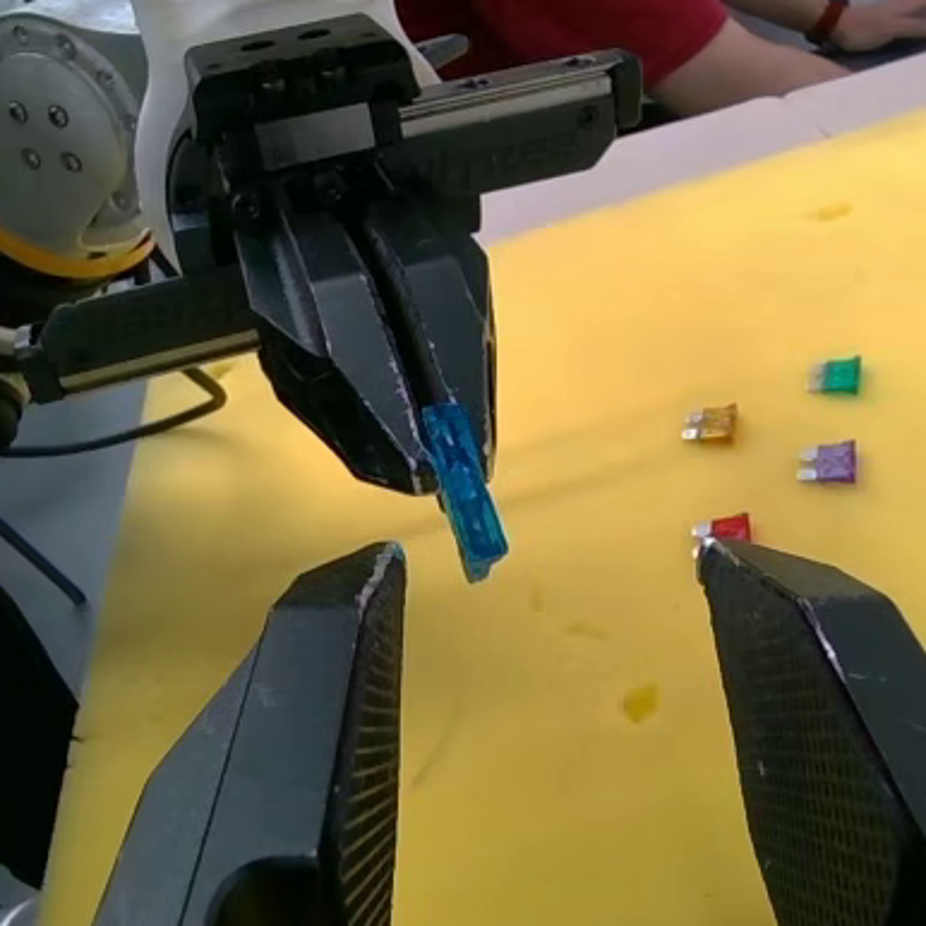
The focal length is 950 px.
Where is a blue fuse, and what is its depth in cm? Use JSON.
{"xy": [452, 435], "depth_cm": 11.1}
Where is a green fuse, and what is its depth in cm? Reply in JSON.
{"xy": [836, 375], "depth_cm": 35.1}
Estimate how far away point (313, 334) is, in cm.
12.9
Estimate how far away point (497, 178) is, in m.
0.168
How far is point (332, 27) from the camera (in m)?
0.163
